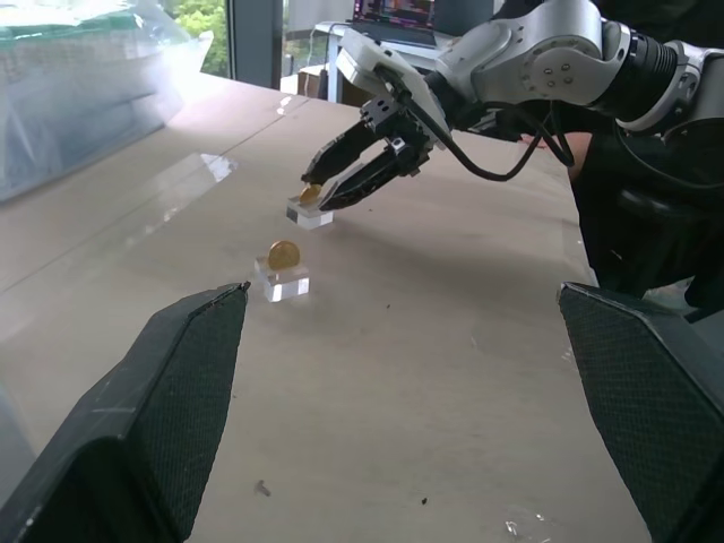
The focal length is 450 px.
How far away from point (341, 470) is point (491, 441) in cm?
8.1

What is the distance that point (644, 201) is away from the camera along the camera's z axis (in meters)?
0.746

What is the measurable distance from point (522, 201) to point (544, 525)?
33.4 cm

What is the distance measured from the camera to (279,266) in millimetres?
307

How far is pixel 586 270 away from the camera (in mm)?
376

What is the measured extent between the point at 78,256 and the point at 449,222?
1.001ft

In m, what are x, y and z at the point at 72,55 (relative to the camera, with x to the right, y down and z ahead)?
(-0.239, -0.178, 0.360)

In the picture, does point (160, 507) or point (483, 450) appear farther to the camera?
point (483, 450)

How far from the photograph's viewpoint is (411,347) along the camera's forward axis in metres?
0.283

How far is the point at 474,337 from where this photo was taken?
0.969 ft

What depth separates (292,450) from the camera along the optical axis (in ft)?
0.713

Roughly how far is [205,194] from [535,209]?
32.5 cm

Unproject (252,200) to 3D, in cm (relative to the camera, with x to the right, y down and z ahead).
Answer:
(-10.2, -6.6, 41.0)

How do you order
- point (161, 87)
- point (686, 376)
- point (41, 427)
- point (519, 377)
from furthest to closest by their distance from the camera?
1. point (161, 87)
2. point (519, 377)
3. point (41, 427)
4. point (686, 376)

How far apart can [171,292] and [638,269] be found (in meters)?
0.870

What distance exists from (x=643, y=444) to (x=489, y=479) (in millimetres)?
164

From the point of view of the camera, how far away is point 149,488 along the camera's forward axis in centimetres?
6.0

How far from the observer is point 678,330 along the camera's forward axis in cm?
6.9

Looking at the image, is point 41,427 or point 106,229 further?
point 106,229

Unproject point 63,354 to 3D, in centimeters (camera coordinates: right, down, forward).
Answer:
(-16.9, 4.7, 24.8)

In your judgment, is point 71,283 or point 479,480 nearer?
point 479,480

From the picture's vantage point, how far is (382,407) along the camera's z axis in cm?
24.4

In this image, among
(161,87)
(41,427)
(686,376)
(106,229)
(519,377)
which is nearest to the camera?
(686,376)
